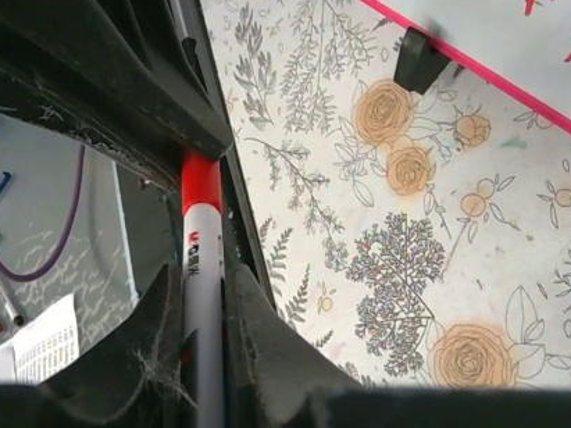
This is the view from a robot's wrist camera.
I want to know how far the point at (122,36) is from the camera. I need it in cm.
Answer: 15.2 centimetres
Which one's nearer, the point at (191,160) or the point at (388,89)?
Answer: The point at (191,160)
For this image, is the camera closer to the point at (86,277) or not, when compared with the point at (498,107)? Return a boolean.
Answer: False
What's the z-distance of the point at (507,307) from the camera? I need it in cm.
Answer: 29.3 centimetres
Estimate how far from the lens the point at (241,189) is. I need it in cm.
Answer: 42.9 centimetres
